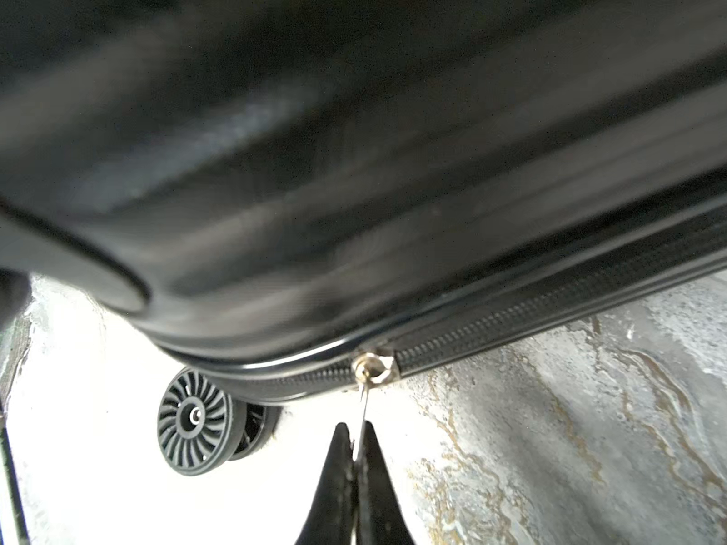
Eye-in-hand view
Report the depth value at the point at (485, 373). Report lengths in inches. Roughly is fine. 7 inches, roughly.
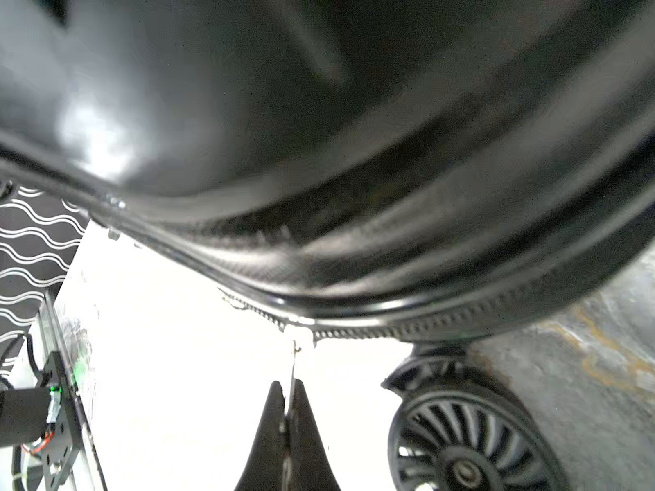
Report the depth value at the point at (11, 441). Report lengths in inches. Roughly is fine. 11 inches, roughly.
